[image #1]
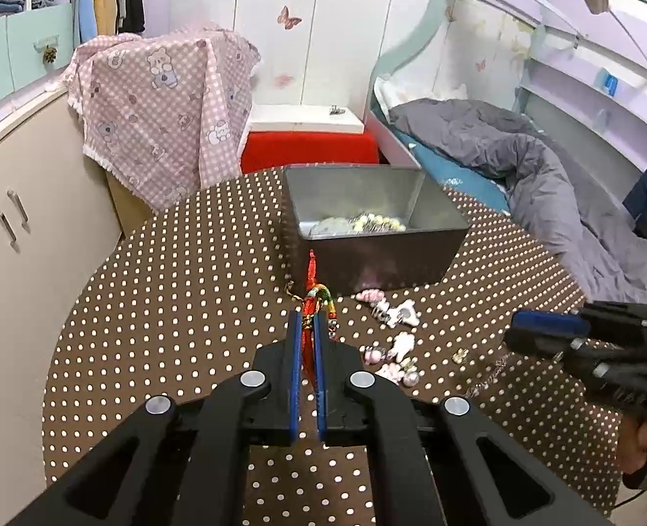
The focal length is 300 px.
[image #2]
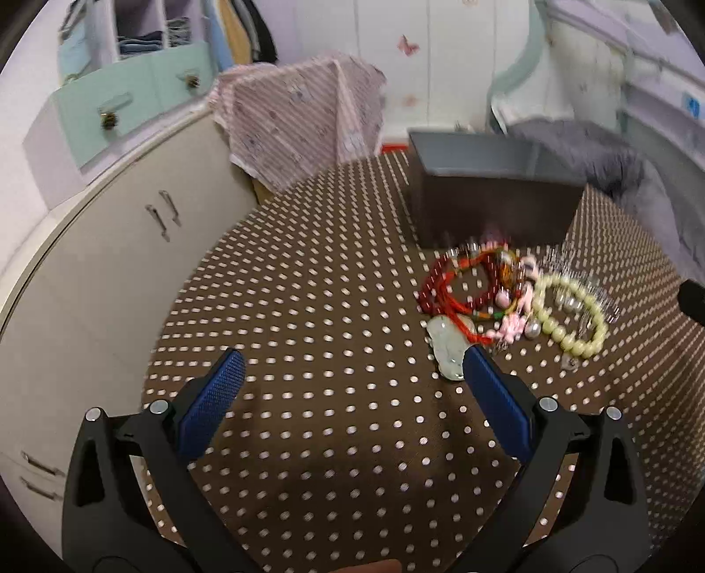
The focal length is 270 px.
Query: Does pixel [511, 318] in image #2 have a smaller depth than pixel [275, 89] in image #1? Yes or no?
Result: yes
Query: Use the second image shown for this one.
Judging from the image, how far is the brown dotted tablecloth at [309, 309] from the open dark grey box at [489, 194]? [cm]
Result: 14.6
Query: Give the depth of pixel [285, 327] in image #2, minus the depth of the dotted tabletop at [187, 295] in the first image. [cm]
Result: -5.7
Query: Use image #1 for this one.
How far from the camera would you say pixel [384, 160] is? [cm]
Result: 147.3
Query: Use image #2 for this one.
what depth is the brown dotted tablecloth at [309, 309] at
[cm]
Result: 18.0
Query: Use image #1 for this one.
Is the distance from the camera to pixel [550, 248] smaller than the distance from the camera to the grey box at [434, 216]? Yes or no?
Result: no
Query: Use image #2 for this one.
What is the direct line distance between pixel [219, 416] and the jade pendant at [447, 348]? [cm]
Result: 11.7
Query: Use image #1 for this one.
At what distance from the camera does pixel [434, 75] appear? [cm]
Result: 146.8
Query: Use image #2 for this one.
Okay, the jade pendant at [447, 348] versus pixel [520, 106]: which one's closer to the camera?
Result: jade pendant at [447, 348]
